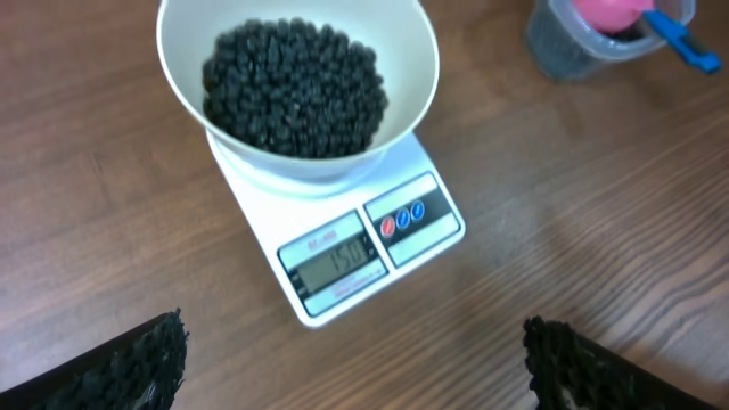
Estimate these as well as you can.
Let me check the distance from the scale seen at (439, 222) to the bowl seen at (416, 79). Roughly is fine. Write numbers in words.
Eleven centimetres.

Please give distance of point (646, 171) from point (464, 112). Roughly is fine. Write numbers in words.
Twenty-one centimetres.

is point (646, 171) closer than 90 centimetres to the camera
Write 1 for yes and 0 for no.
1

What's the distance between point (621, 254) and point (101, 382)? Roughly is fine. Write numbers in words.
Forty-one centimetres.

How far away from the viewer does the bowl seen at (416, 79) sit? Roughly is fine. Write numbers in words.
Twenty-six centimetres.

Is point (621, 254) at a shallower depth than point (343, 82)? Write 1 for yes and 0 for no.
0

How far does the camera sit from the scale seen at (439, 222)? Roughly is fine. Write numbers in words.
Thirty centimetres.

